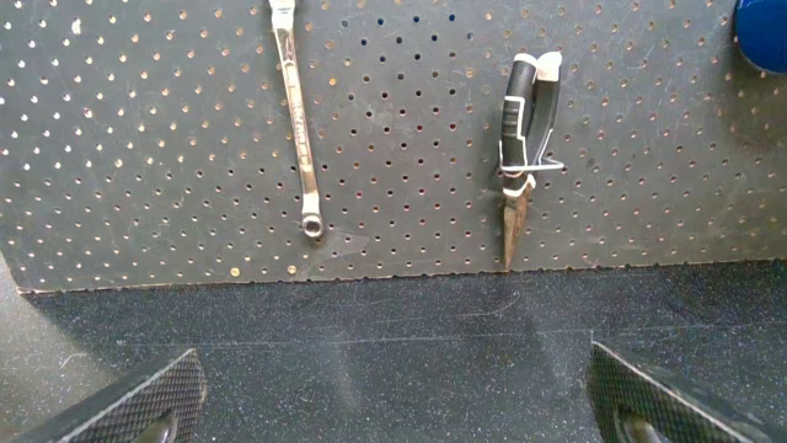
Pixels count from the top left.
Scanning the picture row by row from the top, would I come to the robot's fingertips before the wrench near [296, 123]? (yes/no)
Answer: No.
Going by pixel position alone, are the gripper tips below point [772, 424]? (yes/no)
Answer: No.
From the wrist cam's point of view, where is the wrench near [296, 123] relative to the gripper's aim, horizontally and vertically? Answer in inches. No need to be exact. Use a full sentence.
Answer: For the TCP to aim directly at the wrench near [296, 123], the required in-plane correction is 3 inches left and 0 inches up.
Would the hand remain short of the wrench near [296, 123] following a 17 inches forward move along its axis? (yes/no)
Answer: No.
